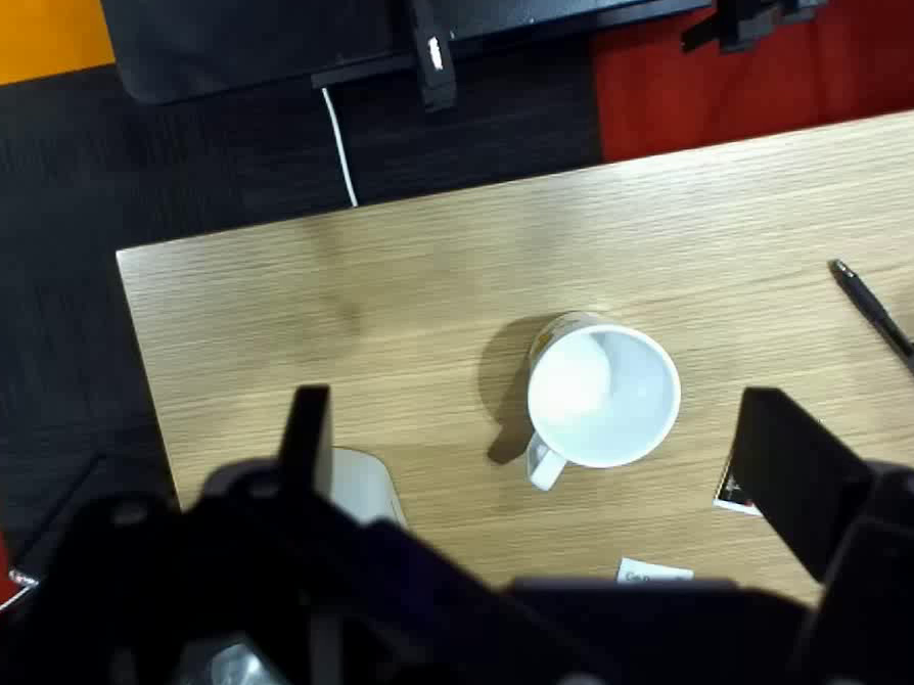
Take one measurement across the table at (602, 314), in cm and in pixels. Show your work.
Real size: about 31.2 cm
Edges: (577, 170), (646, 561)
Apparent size = sqrt((646 - 577)^2 + (561 - 170)^2) = 397 px
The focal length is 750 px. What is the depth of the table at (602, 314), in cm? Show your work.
Depth = focal length * real size / apparent size = 750 * 31.2 / 397 = 58.9 cm
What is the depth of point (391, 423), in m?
0.59
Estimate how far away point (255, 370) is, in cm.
58.4
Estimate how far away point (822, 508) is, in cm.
12.9
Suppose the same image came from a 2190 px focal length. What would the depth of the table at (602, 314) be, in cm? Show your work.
Depth = focal length * real size / apparent size = 2190 * 31.2 / 397 = 172.1 cm
